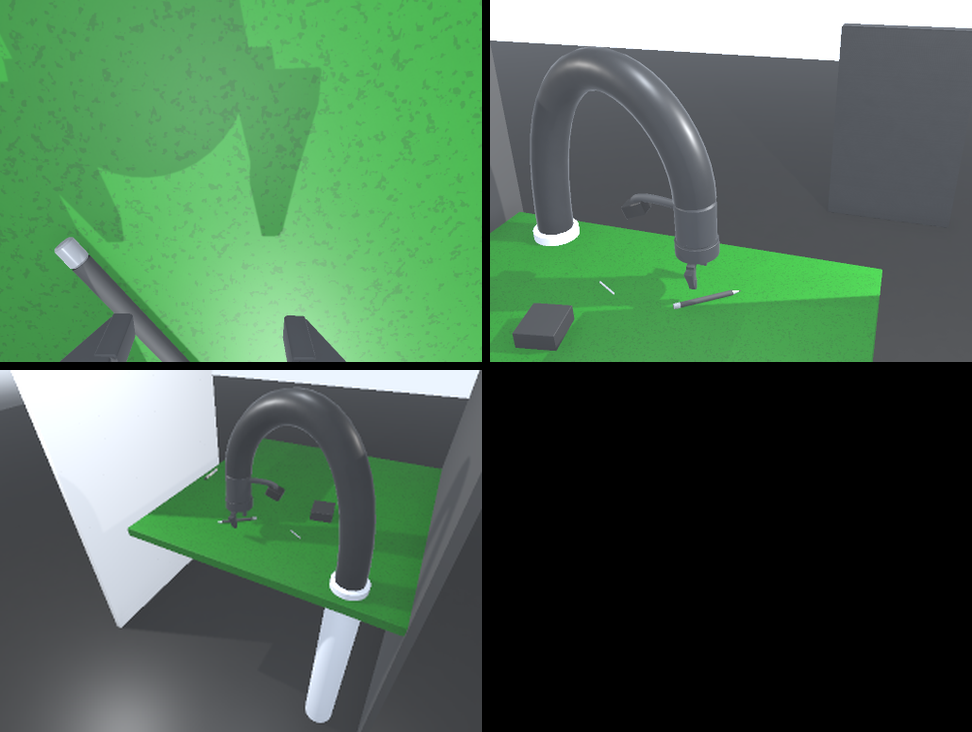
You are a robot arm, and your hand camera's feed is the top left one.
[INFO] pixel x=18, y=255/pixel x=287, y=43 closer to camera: Pixel x=287, y=43.
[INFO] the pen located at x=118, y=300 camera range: 0.150 m.
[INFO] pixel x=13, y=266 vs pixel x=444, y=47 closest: Pixel x=444, y=47.
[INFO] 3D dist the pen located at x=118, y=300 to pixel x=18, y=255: 0.050 m.
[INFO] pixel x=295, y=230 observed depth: 0.152 m.
